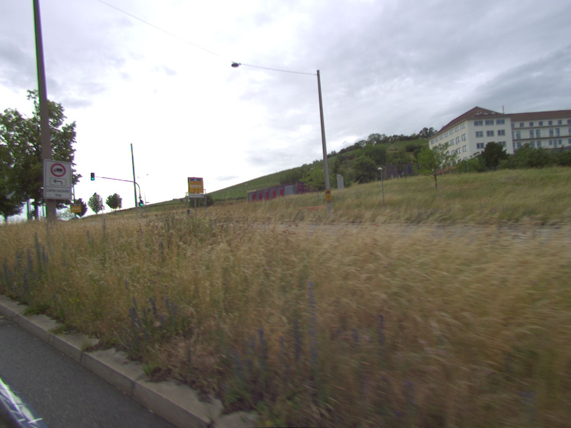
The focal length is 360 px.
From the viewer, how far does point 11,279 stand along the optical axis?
255 inches

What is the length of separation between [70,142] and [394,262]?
2316cm

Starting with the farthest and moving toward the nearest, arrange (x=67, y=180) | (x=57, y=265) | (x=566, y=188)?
(x=566, y=188) > (x=67, y=180) > (x=57, y=265)

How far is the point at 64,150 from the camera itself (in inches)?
857

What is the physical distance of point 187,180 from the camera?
41049 millimetres

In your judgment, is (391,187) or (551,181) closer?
(551,181)

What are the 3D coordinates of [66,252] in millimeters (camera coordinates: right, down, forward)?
(-5075, 866, 8319)

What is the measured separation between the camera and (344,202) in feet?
124

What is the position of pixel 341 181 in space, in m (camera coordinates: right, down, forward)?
(9.04, -5.17, 57.25)

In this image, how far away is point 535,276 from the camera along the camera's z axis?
3.23 metres

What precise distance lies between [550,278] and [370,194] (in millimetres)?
37003

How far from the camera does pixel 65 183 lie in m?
15.3

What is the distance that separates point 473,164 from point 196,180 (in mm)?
50523

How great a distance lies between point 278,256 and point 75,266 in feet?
15.4

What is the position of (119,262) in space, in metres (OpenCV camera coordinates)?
(-3.58, 1.02, 7.71)

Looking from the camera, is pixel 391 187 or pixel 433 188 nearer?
pixel 433 188

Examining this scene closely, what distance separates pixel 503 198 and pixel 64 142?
105ft

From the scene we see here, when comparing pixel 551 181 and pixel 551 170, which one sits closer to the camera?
pixel 551 181

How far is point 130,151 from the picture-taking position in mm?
55832

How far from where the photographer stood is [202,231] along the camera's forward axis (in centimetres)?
820

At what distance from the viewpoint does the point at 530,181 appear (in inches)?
1346

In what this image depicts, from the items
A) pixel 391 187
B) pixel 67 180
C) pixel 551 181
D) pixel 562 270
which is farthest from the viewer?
pixel 391 187

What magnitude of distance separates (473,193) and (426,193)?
4.21 meters
